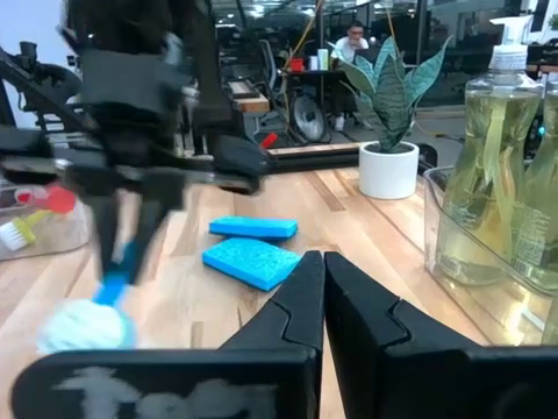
Operator: Range to the spot at pixel (528,142)? Answer in a sentence.
Robot: The distance between the lens and the spot at pixel (528,142) is 0.358 meters.
Operator: Range to the spot at pixel (215,163)? Answer in a sentence.
Robot: The distance between the lens and the spot at pixel (215,163) is 0.275 meters.
Operator: Range to the spot at pixel (546,156)? Answer in a sentence.
Robot: The distance between the lens and the spot at pixel (546,156) is 0.334 meters.
Operator: Range to the spot at pixel (94,125)? Answer in a sentence.
Robot: The distance between the lens and the spot at pixel (94,125) is 0.253 meters.
Operator: Range to the spot at pixel (286,169)? Answer in a sentence.
Robot: The distance between the lens and the spot at pixel (286,169) is 0.750 meters.
